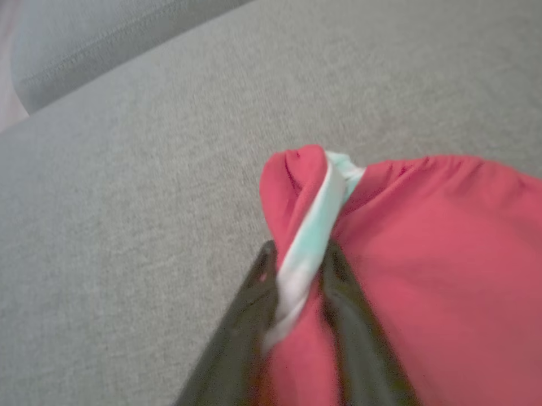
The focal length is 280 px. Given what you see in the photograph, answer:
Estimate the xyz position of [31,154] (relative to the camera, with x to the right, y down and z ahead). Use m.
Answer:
(-0.163, -0.033, 0.201)

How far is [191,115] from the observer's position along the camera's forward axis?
16.6 cm

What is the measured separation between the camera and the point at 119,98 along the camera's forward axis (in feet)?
0.662

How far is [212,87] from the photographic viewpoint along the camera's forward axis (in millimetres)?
174

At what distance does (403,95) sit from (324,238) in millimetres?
89

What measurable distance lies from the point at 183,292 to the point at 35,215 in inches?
4.55

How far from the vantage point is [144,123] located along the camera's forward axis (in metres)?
0.177

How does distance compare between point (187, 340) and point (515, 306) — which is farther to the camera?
point (187, 340)

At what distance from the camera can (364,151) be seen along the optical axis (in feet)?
0.402

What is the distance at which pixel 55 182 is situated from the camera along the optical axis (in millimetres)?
176

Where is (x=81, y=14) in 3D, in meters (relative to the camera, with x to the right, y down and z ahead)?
(-0.225, -0.224, 0.354)

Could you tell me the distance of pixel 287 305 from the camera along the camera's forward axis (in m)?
0.081

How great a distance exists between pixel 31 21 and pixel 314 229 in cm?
50.9

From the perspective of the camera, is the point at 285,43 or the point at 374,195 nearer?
the point at 374,195

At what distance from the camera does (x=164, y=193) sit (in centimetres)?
14.4

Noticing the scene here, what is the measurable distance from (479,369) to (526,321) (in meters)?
0.021

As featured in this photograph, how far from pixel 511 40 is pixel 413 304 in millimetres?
143

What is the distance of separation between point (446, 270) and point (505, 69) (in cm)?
10.6

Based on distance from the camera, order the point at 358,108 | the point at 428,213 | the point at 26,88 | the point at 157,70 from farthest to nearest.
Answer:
the point at 26,88 → the point at 157,70 → the point at 358,108 → the point at 428,213

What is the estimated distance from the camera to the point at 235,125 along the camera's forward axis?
152 millimetres

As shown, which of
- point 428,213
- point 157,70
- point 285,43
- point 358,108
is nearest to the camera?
point 428,213

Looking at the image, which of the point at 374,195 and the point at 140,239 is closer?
the point at 374,195

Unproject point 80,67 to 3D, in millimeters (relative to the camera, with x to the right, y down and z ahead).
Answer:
(-230, -164, 361)
